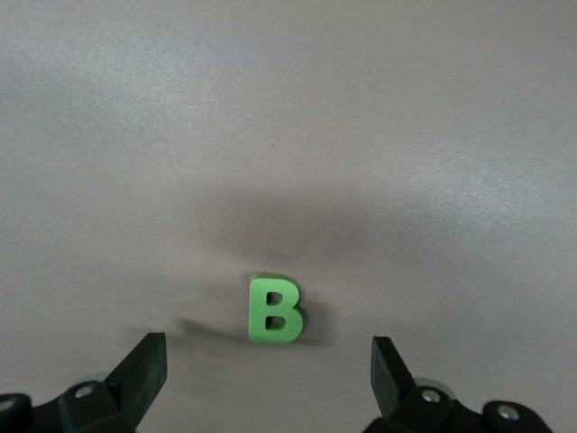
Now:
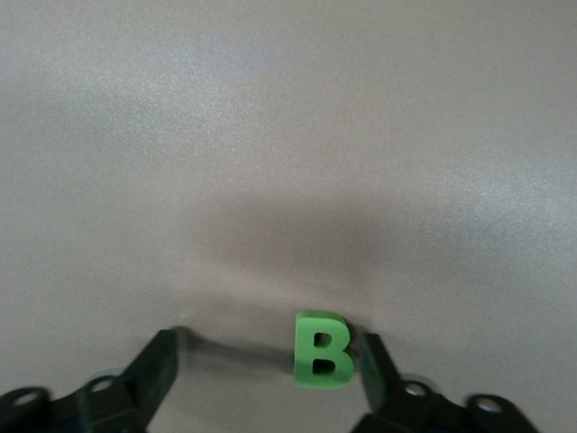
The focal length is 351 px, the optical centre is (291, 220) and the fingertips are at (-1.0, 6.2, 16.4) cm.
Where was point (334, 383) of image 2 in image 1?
[285, 338]
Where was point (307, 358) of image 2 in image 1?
[260, 315]
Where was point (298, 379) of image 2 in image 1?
[253, 334]
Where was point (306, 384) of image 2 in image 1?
[260, 339]
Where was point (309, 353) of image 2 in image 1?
[262, 310]
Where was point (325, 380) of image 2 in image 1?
[276, 335]
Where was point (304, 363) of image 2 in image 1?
[257, 320]
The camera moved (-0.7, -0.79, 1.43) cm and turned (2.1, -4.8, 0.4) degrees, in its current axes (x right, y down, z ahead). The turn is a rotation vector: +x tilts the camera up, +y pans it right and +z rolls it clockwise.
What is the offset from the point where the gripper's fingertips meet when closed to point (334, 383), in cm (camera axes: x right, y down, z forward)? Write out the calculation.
Match in image 1: (285, 338)
Lens distortion: small
Without the rotation = (285, 338) rotated by (-2.1, 4.8, -0.4) degrees = (315, 353)
Parallax in y = 353 - 383 = -30 px
Pixels from centre = 353 - 220 = 133 px
Depth = (focal length * move down - pixels from centre * move ahead) / parallax = (351 * (-0.79) - 133 * 1.43) / (-30) = (-277.29 - 190.19) / (-30) = -467.48 / (-30) = 15.6 cm
Right of the camera = (x - centre x) * depth / focal length = (334 - 291) * 15.6 / 351 = 1.9 cm
Down from the camera = (y - centre y) * depth / focal length = (383 - 220) * 15.6 / 351 = 7.2 cm
Offset = (right, down, depth) - fingertips = (1.9, 7.2, 15.6) - (-1.0, 6.2, 16.4) = (2.9, 1.0, -0.8) cm
Would the fingertips close on that exact spot? maybe
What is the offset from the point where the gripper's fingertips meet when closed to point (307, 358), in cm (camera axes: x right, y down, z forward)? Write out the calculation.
Match in image 1: (260, 315)
Lens distortion: small
Without the rotation = (260, 315) rotated by (-2.1, 4.8, -0.4) degrees = (290, 329)
Parallax in y = 329 - 358 = -29 px
Pixels from centre = 329 - 220 = 109 px
Depth = (focal length * move down - pixels from centre * move ahead) / parallax = (351 * (-0.79) - 109 * 1.43) / (-29) = (-277.29 - 155.87) / (-29) = -433.16 / (-29) = 14.9 cm
Right of the camera = (x - centre x) * depth / focal length = (307 - 291) * 14.9 / 351 = 0.7 cm
Down from the camera = (y - centre y) * depth / focal length = (358 - 220) * 14.9 / 351 = 5.9 cm
Offset = (right, down, depth) - fingertips = (0.7, 5.9, 14.9) - (-1.0, 6.2, 16.4) = (1.7, -0.3, -1.5) cm
Would the fingertips close on that exact spot? yes
